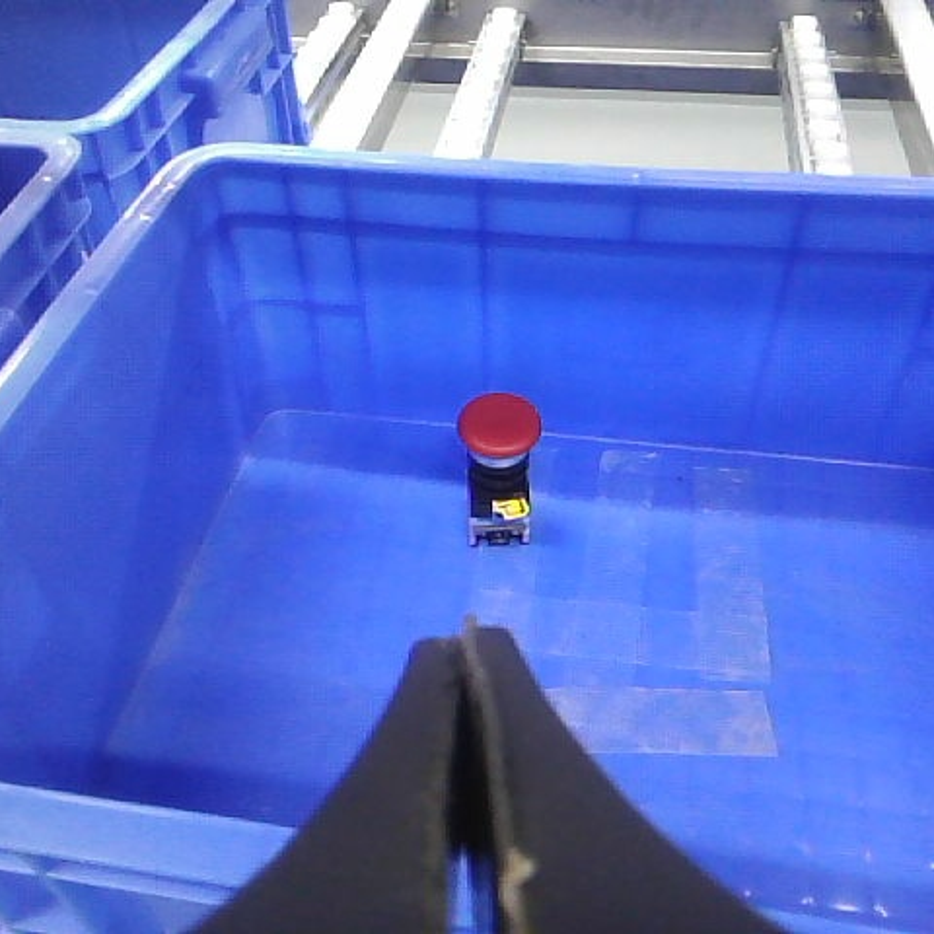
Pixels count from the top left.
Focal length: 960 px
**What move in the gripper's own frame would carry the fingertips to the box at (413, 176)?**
left by 0.020m / up by 0.032m / forward by 0.351m

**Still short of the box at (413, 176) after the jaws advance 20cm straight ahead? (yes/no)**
yes

